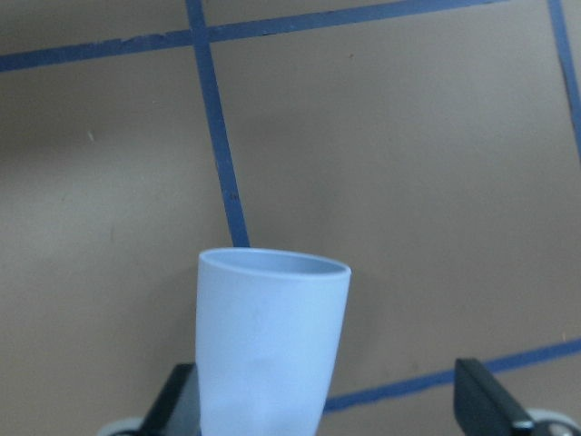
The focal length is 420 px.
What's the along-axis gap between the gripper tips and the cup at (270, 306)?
1.0 in
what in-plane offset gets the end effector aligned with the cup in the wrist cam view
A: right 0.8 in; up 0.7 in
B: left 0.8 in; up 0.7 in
B
